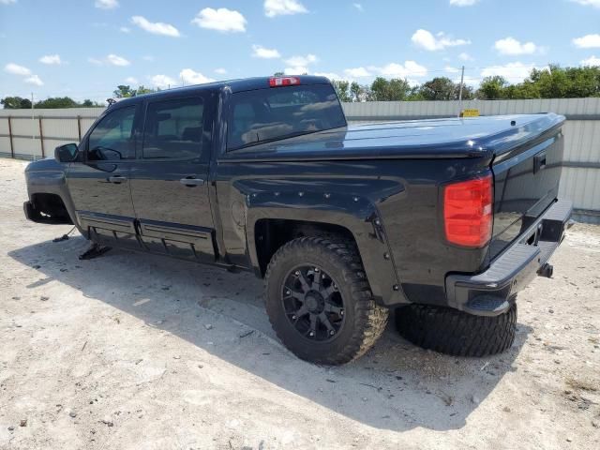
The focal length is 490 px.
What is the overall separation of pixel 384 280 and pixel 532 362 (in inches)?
53.0

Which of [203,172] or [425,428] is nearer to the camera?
[425,428]

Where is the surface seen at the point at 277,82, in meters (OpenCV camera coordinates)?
(-0.20, -1.23, 4.19)

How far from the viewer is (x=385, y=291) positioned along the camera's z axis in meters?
2.84

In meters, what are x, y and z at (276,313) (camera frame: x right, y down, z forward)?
(-0.17, 0.62, 3.41)

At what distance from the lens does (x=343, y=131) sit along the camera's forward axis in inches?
164

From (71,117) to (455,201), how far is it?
69.9ft

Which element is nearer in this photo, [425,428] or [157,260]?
[425,428]

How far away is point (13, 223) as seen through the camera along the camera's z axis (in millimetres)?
7785

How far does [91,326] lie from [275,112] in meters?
2.31

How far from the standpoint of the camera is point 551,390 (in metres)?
2.98

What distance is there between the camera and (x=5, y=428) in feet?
8.81

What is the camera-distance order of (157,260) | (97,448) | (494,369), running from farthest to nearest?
(157,260)
(494,369)
(97,448)

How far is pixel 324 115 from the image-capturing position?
4.62 metres

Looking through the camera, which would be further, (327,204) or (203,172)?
(203,172)

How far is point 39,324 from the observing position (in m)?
4.00

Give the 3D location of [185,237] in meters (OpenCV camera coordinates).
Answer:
(-0.95, 0.11, 4.05)

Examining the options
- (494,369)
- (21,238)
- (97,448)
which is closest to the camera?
(97,448)

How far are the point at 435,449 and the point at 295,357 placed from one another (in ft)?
3.94

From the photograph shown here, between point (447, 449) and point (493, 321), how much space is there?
1.05 meters

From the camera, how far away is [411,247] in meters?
2.65

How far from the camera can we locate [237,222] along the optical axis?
3.56 meters

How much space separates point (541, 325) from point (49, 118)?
2285 cm
